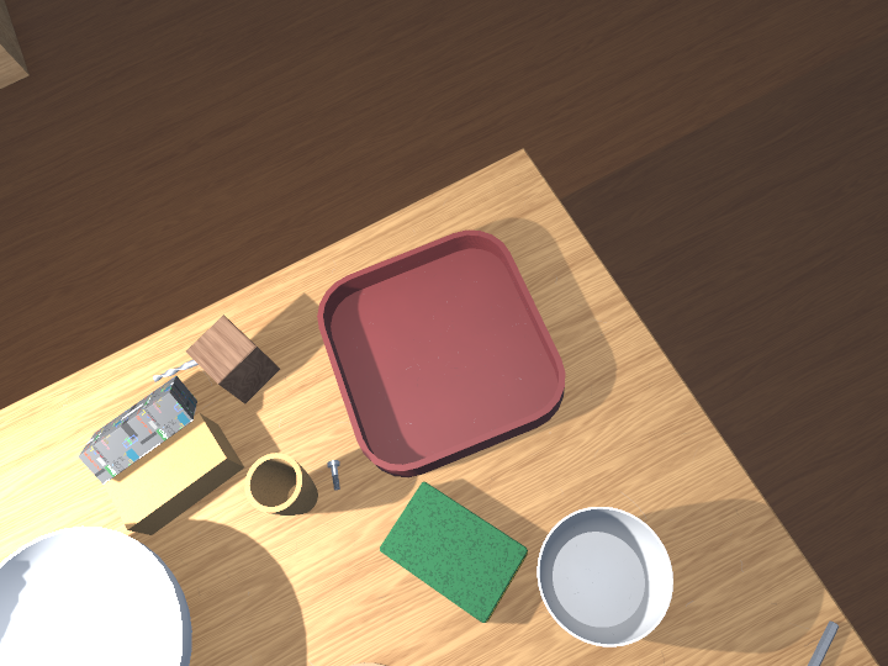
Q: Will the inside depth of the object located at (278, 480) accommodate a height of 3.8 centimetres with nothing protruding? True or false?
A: true
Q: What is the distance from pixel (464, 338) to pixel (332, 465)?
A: 17.1 centimetres
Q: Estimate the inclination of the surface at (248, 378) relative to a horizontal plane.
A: 90 degrees
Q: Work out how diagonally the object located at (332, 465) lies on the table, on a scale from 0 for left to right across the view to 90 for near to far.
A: 78 degrees
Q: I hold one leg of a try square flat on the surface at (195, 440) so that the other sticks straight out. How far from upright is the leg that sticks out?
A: 0 degrees
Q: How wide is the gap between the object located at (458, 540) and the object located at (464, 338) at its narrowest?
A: 1.2 centimetres
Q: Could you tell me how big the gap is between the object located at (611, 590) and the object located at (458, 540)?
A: 1.5 centimetres
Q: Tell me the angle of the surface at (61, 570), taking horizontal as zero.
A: 59 degrees
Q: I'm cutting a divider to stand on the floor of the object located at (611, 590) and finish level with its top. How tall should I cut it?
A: 5.8 centimetres
